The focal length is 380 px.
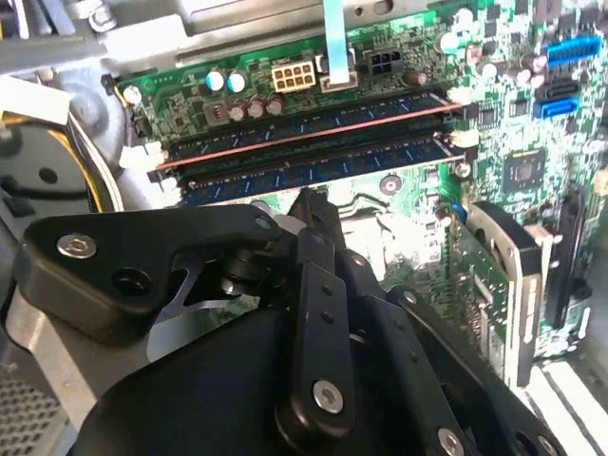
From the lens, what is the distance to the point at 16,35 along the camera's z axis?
0.15 metres

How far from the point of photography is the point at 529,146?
0.20 meters

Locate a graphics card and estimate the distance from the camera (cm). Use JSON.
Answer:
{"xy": [503, 275], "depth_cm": 15.7}

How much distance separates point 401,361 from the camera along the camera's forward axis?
0.08 meters

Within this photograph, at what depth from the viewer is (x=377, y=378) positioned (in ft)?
0.26

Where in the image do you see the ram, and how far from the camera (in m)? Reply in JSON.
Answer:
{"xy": [324, 170], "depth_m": 0.177}

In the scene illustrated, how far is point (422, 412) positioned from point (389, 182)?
15.2 cm

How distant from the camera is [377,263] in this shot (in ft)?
0.75

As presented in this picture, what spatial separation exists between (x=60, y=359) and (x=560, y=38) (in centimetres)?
22.1

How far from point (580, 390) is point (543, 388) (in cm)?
2.2

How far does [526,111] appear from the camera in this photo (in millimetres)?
187

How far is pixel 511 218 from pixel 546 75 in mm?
70

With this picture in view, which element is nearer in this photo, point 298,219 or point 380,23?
point 298,219

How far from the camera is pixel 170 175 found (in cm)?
18.7

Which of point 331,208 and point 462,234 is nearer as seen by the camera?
point 331,208

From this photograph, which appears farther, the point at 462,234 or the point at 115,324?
the point at 462,234

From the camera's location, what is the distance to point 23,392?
0.15 m

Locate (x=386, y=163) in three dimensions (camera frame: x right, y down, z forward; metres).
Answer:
(0.038, -0.029, 0.170)

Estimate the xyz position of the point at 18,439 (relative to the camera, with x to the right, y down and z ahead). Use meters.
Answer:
(-0.096, 0.072, 0.126)
